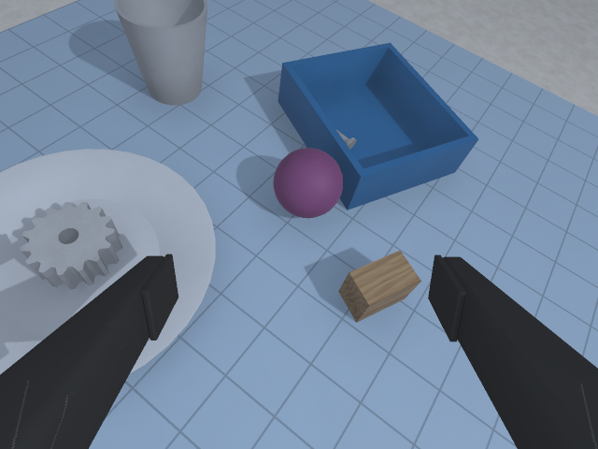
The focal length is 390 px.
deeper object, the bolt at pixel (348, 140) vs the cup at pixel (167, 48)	bolt
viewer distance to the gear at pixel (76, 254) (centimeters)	26.3
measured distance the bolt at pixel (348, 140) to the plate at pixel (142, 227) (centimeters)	20.1
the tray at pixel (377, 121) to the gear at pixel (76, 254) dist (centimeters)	30.2
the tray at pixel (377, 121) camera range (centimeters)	41.1
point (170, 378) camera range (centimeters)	25.5
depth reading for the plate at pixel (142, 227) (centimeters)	30.7
